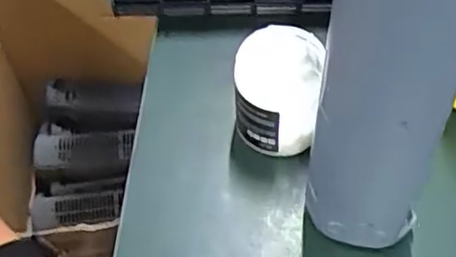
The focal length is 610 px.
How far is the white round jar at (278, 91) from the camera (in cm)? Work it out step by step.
Edges: (278, 24), (278, 157)
Real size ≈ 10.9 cm
Apparent size = 157 − 24 = 133 px
Depth = focal length × real size / apparent size = 610 × 10.9 / 133 = 50.0 cm
